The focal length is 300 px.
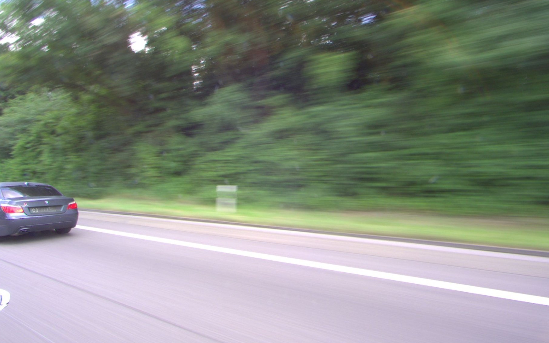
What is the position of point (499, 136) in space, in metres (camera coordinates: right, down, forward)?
(6.68, -0.99, 8.89)

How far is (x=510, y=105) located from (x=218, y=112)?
1106 centimetres

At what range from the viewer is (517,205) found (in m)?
8.31

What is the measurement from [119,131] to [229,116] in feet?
32.9

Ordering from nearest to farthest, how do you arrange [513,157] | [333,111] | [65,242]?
[65,242] → [513,157] → [333,111]

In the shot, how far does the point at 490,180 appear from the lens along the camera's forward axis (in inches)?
347

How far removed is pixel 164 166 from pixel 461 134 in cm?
1489

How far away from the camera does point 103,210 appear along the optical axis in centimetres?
1432

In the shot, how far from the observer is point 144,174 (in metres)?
17.6

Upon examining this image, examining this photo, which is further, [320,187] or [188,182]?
[188,182]

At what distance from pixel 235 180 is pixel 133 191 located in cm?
723

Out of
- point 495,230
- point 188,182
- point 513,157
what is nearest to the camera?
point 495,230

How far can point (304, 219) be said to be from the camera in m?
9.31

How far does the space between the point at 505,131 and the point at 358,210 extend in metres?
4.96

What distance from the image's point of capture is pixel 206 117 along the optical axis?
15289 millimetres

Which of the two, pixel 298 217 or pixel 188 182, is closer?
pixel 298 217

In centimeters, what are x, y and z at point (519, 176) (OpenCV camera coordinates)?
(693, 13, 844)

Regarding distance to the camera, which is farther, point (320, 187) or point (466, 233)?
point (320, 187)

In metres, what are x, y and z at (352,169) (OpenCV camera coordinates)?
(2.81, -0.07, 10.72)

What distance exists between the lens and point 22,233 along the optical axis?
6.34 meters

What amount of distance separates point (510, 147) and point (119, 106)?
22277 mm

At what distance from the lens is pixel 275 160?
41.7ft

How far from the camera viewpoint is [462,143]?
362 inches
